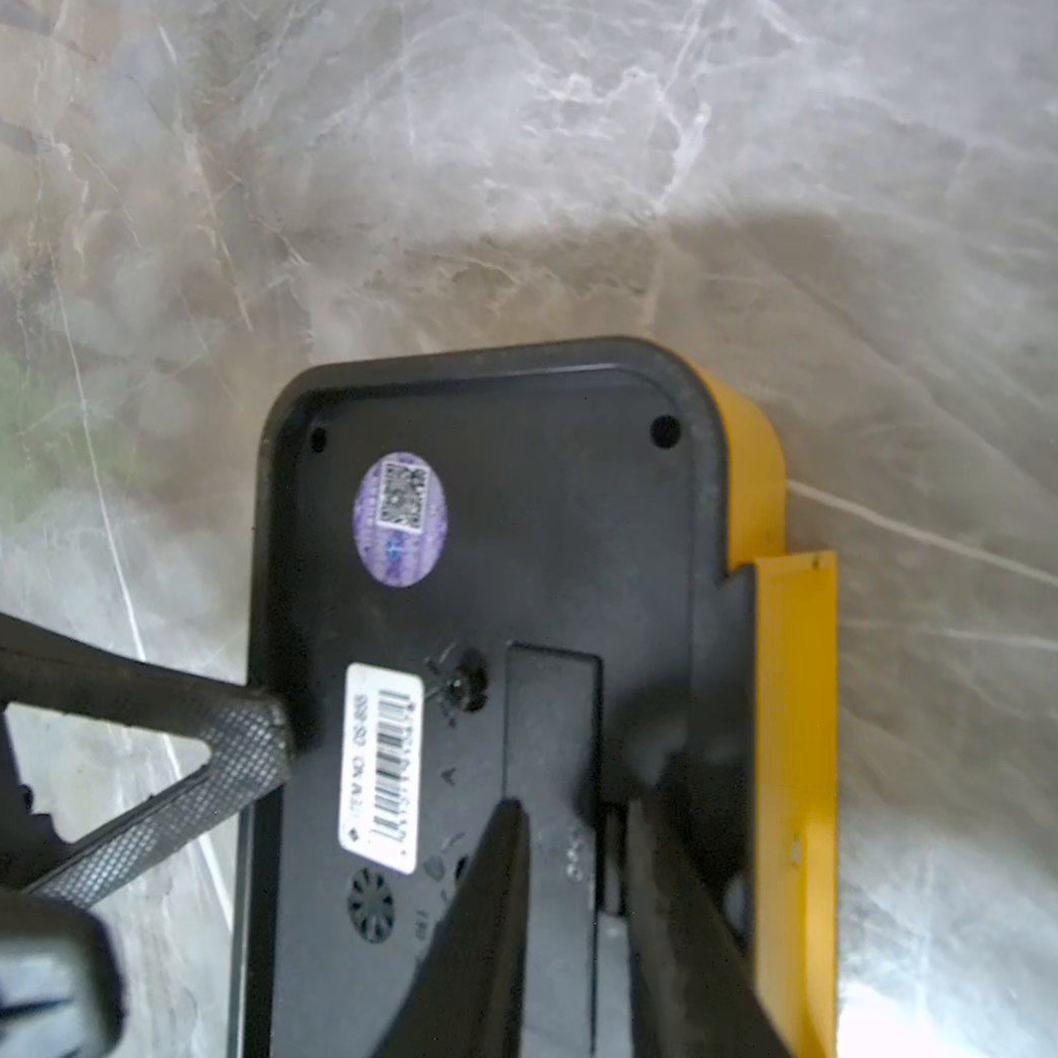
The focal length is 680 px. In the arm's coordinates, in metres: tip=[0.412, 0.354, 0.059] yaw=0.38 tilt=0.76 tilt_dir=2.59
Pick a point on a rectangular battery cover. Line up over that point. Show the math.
Rectangular battery cover: pixel (554, 728)
Where the gripper would land: (586, 829)
Offset right in the picture: about -0.006 m
Offset up in the picture: about 0.013 m
Picture right, in the arm's axes = (cos(yaw), sin(yaw)) = (cos(0.38), sin(0.38)) = (0.929, 0.371)
Picture up, in the arm's axes = (-sin(yaw), cos(yaw)) = (-0.371, 0.929)
Move = offset right * picture right + offset up * picture up = -0.006 * (0.929, 0.371) + 0.013 * (-0.371, 0.929) = (-0.010, 0.010) m
Goal = tip + move = (0.412, 0.354) + (-0.010, 0.010) = (0.402, 0.364) m
Distance to move = sqrt((-0.010)^2 + 0.010^2) = 0.014 m
Lined up before the move (within 0.02 m)? 0.014 < 0.02, so yes
